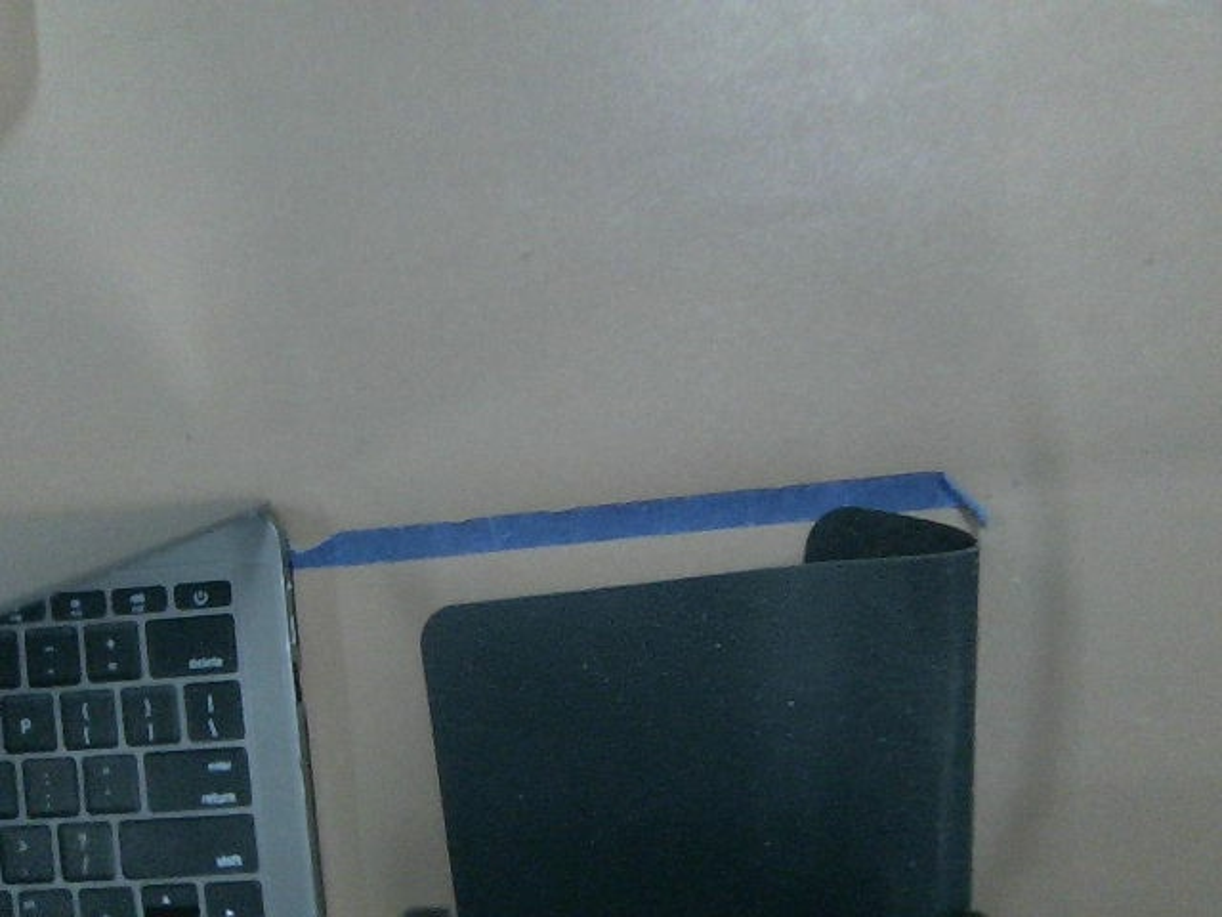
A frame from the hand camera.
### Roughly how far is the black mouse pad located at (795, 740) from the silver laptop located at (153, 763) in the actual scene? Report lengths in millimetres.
roughly 177 millimeters

